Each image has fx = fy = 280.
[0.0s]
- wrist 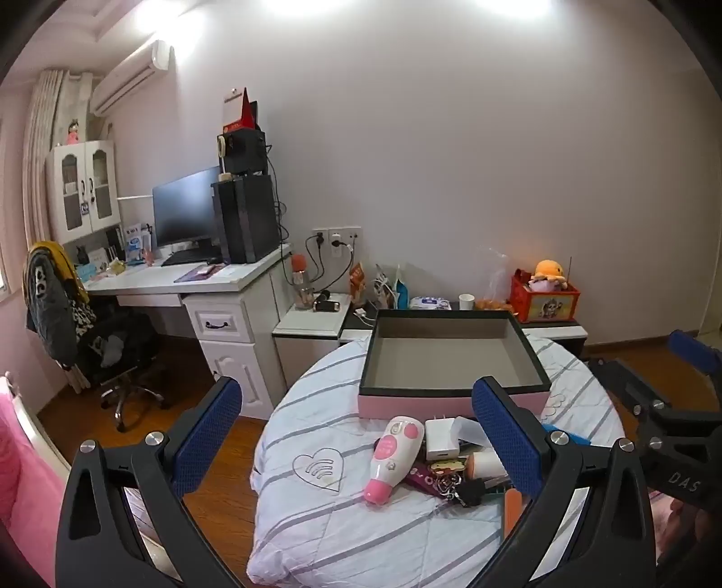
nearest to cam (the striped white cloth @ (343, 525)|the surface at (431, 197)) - The striped white cloth @ (343, 525).
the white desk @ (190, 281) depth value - 978 mm.
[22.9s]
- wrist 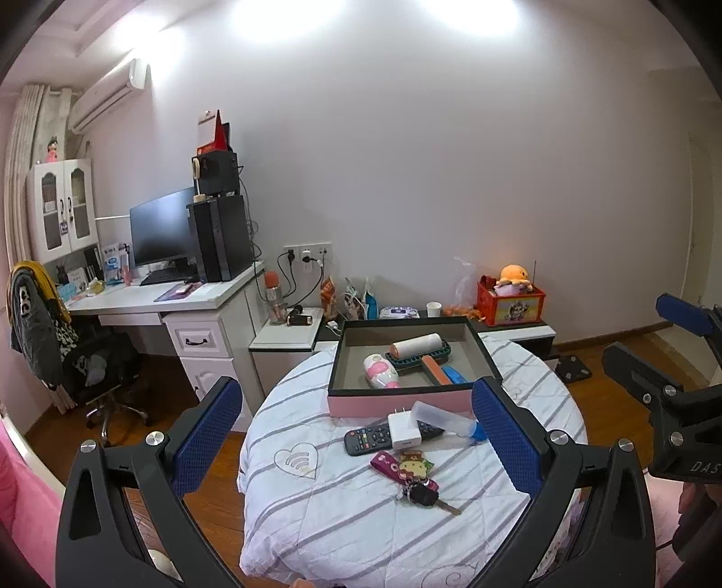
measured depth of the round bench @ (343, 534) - 228 mm.
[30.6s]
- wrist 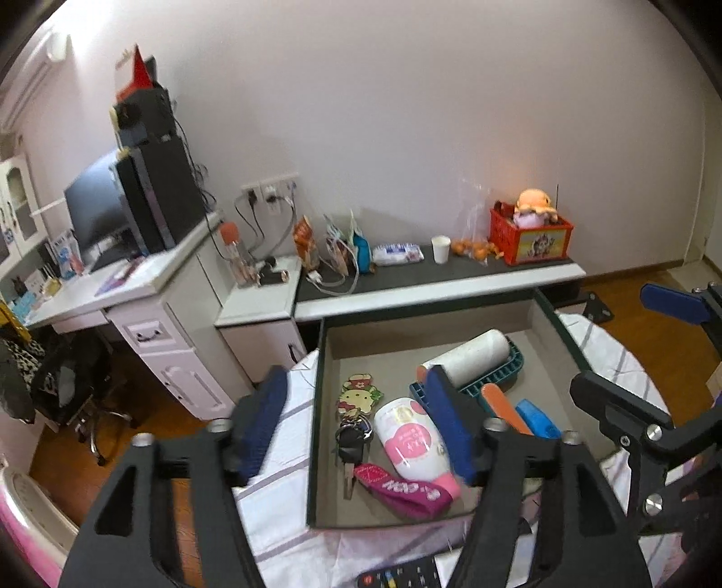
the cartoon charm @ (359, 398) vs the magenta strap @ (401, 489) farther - The cartoon charm.
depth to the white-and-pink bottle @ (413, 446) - 199 mm.
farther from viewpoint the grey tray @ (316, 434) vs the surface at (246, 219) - The surface at (246, 219).
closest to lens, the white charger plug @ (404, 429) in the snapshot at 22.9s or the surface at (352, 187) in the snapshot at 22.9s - The white charger plug @ (404, 429) in the snapshot at 22.9s.
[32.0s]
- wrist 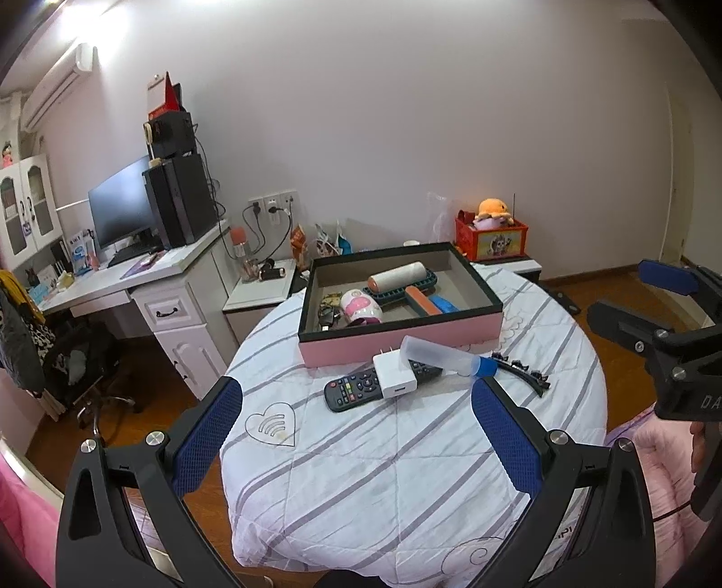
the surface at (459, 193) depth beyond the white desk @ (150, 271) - 424 mm.
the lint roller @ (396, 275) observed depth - 468 mm.
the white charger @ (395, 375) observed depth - 297 mm.
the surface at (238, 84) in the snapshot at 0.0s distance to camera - 1055 mm.
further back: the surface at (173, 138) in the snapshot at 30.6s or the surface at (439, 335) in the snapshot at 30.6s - The surface at (173, 138) in the snapshot at 30.6s.
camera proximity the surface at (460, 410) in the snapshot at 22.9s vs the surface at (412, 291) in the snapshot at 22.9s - The surface at (460, 410) in the snapshot at 22.9s.
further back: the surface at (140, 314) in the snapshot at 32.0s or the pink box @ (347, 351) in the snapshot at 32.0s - The surface at (140, 314) in the snapshot at 32.0s.
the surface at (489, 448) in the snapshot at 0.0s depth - 293 mm.
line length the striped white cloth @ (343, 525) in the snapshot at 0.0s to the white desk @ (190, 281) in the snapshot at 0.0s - 1043 mm.
